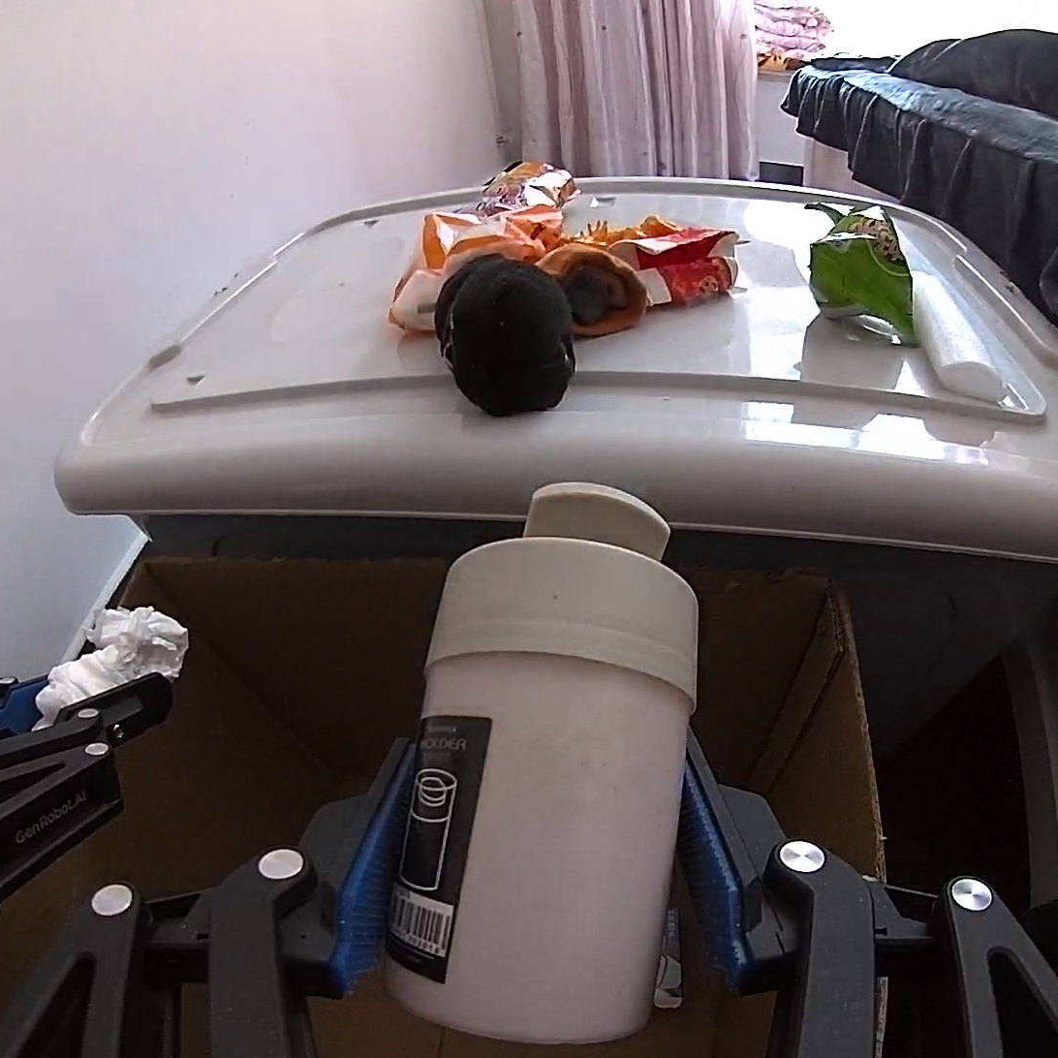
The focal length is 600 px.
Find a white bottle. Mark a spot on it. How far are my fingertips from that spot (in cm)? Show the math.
Where the fingertips would meet: pixel (549, 765), depth ≈ 12.9 cm
White bottle: pixel (535, 872), depth ≈ 8.0 cm
Forward = object depth - fingertip depth = 8.0 - 12.9 = -4.9 cm
Right of the fingertips ≈ -0.2 cm
Down from the fingertips ≈ 0.3 cm
Distance = √(forward² + right² + down²) = √((-4.9)² + (-0.2)² + 0.3²) = 4.9 cm
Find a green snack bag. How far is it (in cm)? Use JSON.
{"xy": [857, 260], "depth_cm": 22.0}
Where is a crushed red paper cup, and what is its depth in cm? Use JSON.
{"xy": [691, 264], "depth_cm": 26.7}
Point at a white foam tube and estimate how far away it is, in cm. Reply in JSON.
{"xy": [960, 360], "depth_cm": 19.9}
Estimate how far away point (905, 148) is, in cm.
43.8
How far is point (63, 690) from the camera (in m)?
0.15
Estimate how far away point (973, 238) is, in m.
0.35
